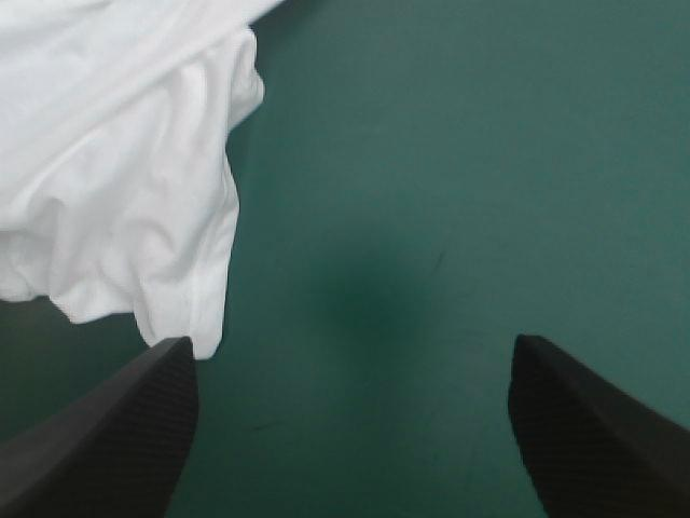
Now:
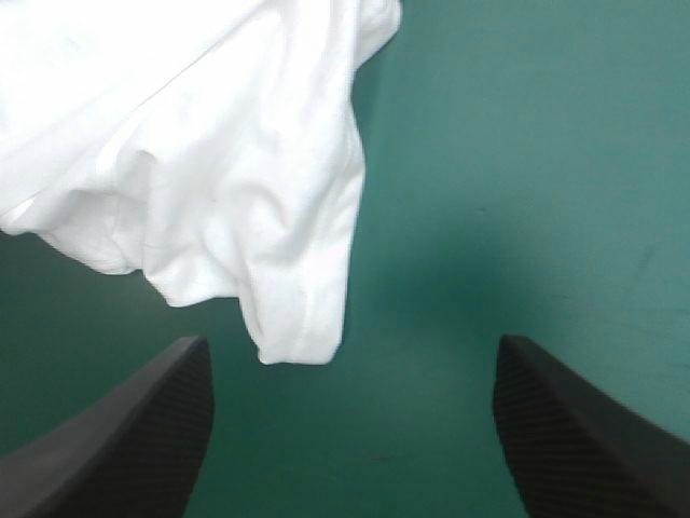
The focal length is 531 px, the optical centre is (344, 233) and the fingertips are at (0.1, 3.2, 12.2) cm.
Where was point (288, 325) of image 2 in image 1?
[176, 329]
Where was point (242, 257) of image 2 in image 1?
[136, 278]
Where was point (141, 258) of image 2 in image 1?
[45, 285]
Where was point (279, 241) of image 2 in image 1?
[167, 263]
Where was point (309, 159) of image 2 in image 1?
[193, 199]
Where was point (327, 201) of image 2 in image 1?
[208, 231]
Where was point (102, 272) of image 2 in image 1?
[6, 299]
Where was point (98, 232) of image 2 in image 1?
[3, 266]
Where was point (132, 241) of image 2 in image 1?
[36, 271]
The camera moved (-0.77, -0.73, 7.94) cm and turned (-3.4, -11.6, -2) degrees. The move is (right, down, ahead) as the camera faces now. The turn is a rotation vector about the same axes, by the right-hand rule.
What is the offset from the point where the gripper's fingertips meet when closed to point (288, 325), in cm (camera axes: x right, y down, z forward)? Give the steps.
In image 1: (176, 329)
Lens distortion: small
Without the rotation = (176, 329) rotated by (3.4, 11.6, 2) degrees = (287, 290)
Parallax in y = 290 − 325 = -35 px
Pixels from centre = 290 − 233 = 57 px
Depth = (focal length × move down − pixels from centre × move ahead) ÷ parallax = (531 × (-0.73) − 57 × 7.94) ÷ (-35) = (-387.63 − 452.58) ÷ (-35) = -840.21 ÷ (-35) = 24.0 cm
Right of the camera = (x − centre x) × depth ÷ focal length = (288 − 344) × 24.0 ÷ 531 = -2.5 cm
Down from the camera = (y − centre y) × depth ÷ focal length = (325 − 233) × 24.0 ÷ 531 = 4.2 cm
From the fingertips = (right, down, depth) − fingertips = (-2.5, 4.2, 24.0) − (0.1, 3.2, 12.2) = (-2.6, 1.0, 11.8) cm
Between the fingers? no
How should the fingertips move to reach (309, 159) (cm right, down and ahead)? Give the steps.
In image 1: (193, 199)
Lens distortion: small
Without the rotation = (193, 199) rotated by (3.4, 11.6, 2) degrees = (306, 166)
Parallax in y = 166 − 159 = 7 px, too small to triangulate
Depth by eye ≈ 22.8 cm
Right of the camera = (x − centre x) × depth ÷ focal length = (309 − 344) × 22.8 ÷ 531 = -1.5 cm
Down from the camera = (y − centre y) × depth ÷ focal length = (159 − 233) × 22.8 ÷ 531 = -3.2 cm
From the fingertips = (right, down, depth) − fingertips = (-1.5, -3.2, 22.8) − (0.1, 3.2, 12.2) = (-1.6, -6.4, 10.6) cm
Between the fingers? no
